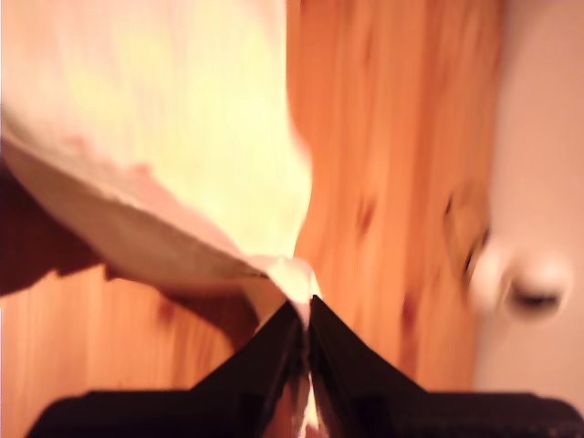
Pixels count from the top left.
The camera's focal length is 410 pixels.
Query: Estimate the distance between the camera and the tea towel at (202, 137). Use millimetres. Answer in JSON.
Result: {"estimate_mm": 271}
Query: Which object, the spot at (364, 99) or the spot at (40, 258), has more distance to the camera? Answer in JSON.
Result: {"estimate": "spot at (364, 99)"}
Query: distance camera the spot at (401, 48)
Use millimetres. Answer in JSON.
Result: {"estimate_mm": 426}
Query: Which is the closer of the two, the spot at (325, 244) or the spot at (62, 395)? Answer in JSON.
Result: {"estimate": "spot at (62, 395)"}
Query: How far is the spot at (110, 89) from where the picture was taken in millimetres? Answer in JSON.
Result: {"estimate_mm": 227}
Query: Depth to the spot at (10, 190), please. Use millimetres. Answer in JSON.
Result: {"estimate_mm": 199}
